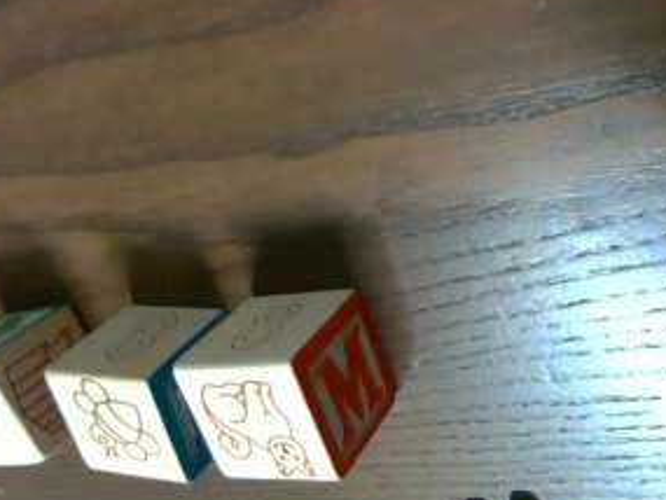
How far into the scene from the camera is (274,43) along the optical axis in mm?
153

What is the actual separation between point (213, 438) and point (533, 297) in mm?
73

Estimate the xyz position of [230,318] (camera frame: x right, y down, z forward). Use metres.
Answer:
(-0.022, 0.015, 0.176)

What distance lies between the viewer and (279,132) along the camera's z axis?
0.162 m

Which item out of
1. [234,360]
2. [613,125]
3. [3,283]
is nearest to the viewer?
[613,125]

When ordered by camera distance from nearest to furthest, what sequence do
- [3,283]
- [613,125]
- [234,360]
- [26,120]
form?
[613,125], [234,360], [26,120], [3,283]

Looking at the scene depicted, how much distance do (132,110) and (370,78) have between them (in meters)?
0.059

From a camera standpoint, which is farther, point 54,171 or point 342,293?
point 54,171

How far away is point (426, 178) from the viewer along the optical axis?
0.491 feet

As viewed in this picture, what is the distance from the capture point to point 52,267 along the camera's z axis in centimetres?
21.5

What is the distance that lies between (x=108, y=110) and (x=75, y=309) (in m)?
0.063

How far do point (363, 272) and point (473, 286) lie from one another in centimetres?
2.5

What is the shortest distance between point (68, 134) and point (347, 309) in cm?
7.8

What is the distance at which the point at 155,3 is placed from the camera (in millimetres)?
162

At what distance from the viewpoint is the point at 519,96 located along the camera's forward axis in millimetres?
133

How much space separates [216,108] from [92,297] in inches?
2.88

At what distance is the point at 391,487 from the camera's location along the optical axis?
193 millimetres

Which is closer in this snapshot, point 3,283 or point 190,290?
point 190,290

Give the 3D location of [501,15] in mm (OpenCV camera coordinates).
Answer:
(29, -40, 129)

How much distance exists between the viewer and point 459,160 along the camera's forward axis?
0.473 feet

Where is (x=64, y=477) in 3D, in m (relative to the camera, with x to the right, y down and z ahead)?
(-0.084, 0.073, 0.261)

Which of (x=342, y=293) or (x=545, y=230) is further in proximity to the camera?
(x=342, y=293)

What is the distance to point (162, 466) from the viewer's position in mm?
180
